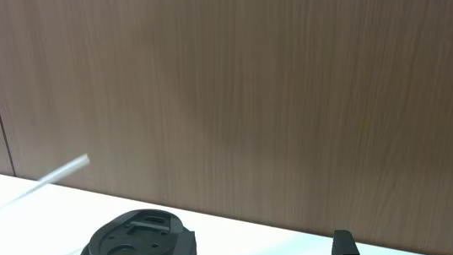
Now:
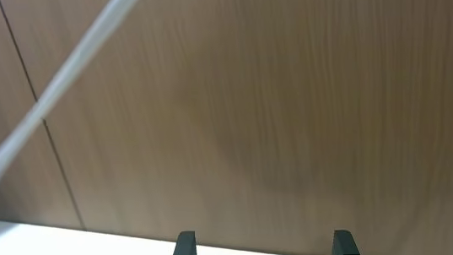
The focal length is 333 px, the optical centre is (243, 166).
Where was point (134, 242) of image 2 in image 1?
[74, 195]
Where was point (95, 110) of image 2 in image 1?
[47, 40]
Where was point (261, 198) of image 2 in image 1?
[219, 158]
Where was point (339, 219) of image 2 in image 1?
[295, 187]
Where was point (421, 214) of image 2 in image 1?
[374, 188]
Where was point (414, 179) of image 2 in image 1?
[373, 152]
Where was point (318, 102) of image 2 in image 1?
[292, 62]
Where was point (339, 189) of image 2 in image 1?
[299, 156]
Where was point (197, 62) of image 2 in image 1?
[171, 1]
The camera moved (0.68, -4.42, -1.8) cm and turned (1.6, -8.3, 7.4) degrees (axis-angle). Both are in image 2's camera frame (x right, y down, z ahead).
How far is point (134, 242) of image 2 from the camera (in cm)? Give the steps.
Match in image 1: (74, 195)
Lens distortion: small
Without the rotation = (74, 195) rotated by (-1.6, 8.3, -7.4) degrees = (136, 220)
Parallax in y = 220 - 242 = -22 px
Pixels from centre = 220 - 166 = 54 px
Depth = (focal length · move down - pixels from centre · move ahead) / parallax = (333 · (-4.42) - 54 · (-1.8)) / (-22) = (-1471.86 - (-97.2)) / (-22) = -1374.66 / (-22) = 62.5 cm
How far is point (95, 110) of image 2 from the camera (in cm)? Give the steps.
Match in image 1: (47, 40)
Lens distortion: small
Without the rotation = (47, 40) rotated by (-1.6, 8.3, -7.4) degrees = (96, 80)
Parallax in y = 80 - 110 = -30 px
Pixels from centre = 80 - 166 = -86 px
Depth = (focal length · move down - pixels from centre · move ahead) / parallax = (333 · (-4.42) - (-86) · (-1.8)) / (-30) = (-1471.86 - 154.8) / (-30) = -1626.66 / (-30) = 54.2 cm
